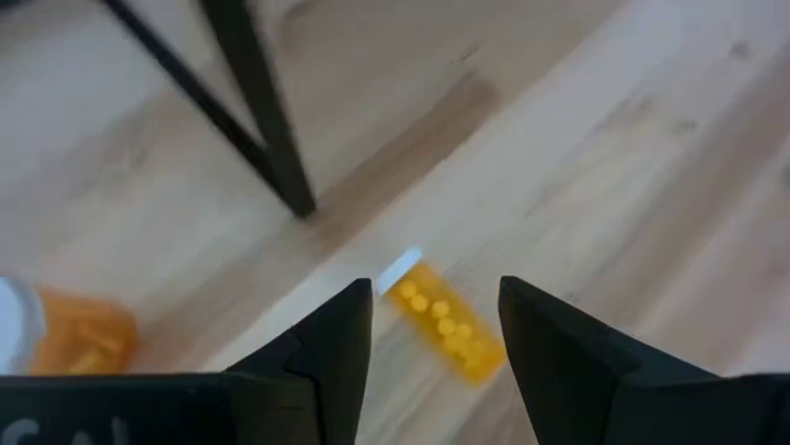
the white cap at x=22, y=326 side relative to gripper (left/right) ... Left.
the bottle at x=67, y=331 from gripper fingertips ... 14.0 cm.
the white cap at x=22, y=326 height off gripper centerline, wrist view ... Down: 1.2 cm.
the white cap at x=22, y=326 camera distance ... 11.6 cm.
